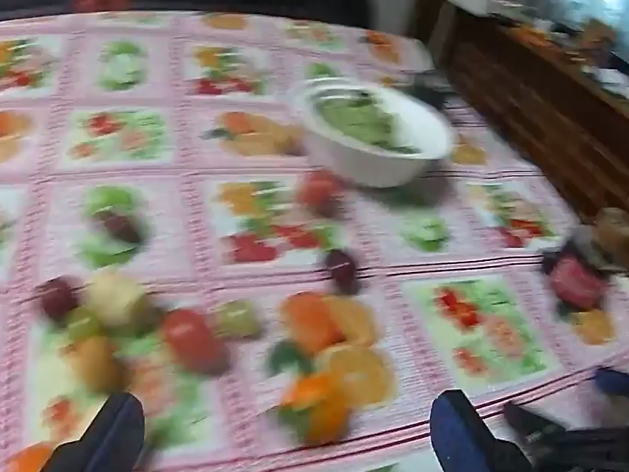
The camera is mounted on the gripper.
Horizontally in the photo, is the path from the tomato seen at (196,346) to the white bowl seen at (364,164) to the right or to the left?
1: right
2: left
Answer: 1
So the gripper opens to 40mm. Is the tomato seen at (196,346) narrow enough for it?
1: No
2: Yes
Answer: 2
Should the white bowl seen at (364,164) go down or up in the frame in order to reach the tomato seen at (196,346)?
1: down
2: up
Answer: 1
